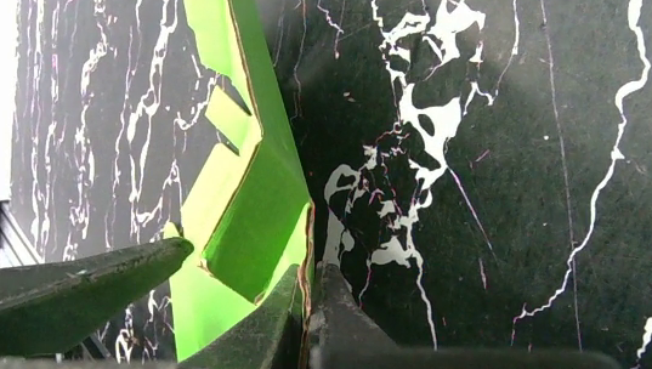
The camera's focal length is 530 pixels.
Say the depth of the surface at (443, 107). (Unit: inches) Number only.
7.1
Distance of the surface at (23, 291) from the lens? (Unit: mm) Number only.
169
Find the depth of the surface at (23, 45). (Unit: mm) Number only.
592
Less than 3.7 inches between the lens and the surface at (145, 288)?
Nope.
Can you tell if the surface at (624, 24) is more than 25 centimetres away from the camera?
Nope.
